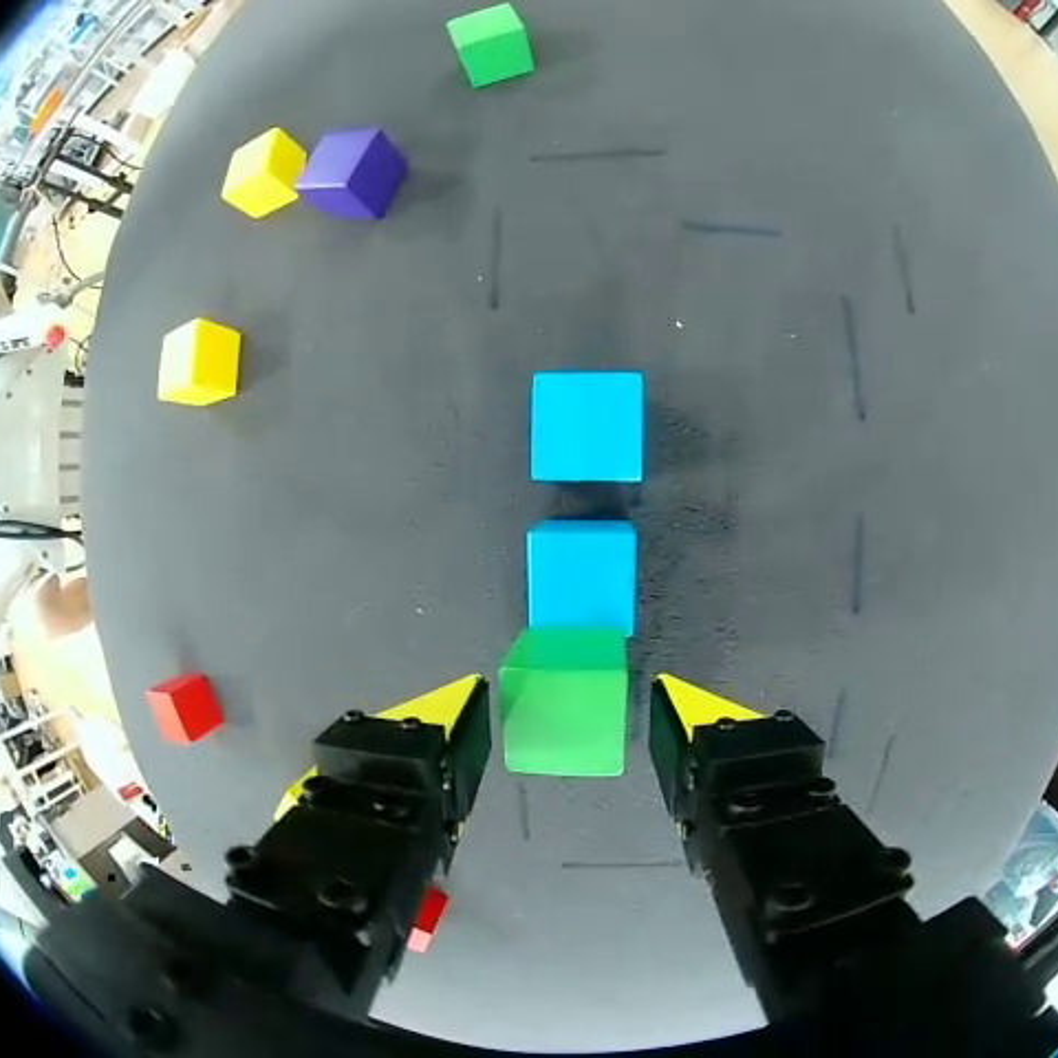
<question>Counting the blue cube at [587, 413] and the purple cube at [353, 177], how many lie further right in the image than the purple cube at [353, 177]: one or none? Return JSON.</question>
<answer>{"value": "one"}</answer>
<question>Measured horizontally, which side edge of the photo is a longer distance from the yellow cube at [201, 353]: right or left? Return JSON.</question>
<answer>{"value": "right"}</answer>
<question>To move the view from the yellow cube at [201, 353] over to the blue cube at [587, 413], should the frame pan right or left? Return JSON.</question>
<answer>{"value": "right"}</answer>
